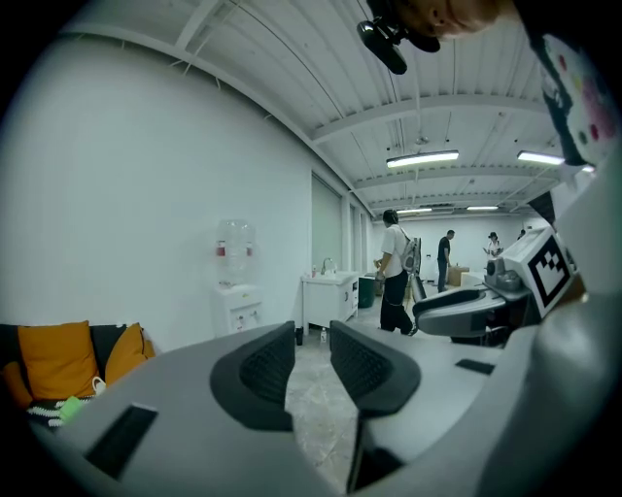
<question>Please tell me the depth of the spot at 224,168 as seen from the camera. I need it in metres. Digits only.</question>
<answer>1.02</answer>
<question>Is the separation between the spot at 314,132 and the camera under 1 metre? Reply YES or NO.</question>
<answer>NO</answer>
